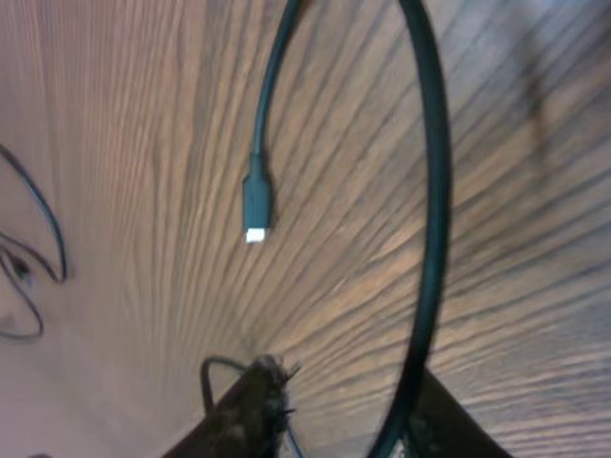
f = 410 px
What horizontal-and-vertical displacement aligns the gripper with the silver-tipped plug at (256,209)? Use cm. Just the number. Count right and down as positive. [-3.9, -0.5]
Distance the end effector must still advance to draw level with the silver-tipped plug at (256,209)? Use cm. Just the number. 9.1
